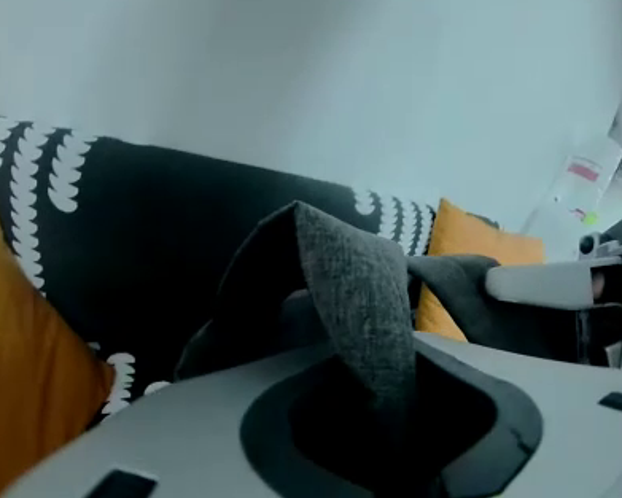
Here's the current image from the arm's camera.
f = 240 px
When pixel (177, 150) and pixel (482, 107) are compared by camera distance, the farther is pixel (482, 107).
The distance from pixel (571, 277) to pixel (513, 53) is seven hundred four millimetres.
Comparing pixel (218, 126) and pixel (595, 108), the smaller distance from the camera belongs to pixel (218, 126).
